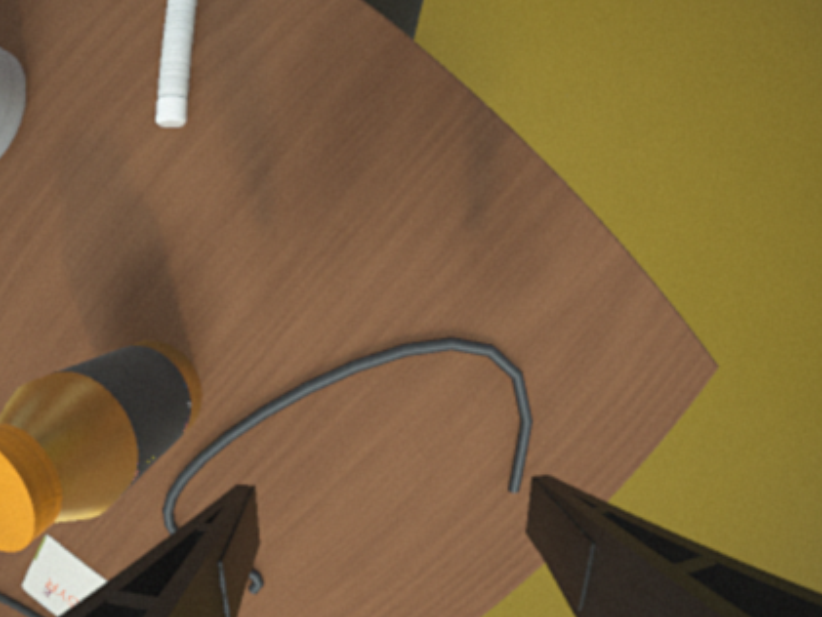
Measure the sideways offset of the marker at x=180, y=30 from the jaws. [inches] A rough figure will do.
3 left
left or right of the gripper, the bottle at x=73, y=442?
left
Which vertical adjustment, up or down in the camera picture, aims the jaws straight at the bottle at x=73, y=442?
up
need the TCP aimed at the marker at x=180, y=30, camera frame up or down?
up
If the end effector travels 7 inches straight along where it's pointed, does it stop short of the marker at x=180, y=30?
No.
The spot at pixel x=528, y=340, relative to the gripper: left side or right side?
right
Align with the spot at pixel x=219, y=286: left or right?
left
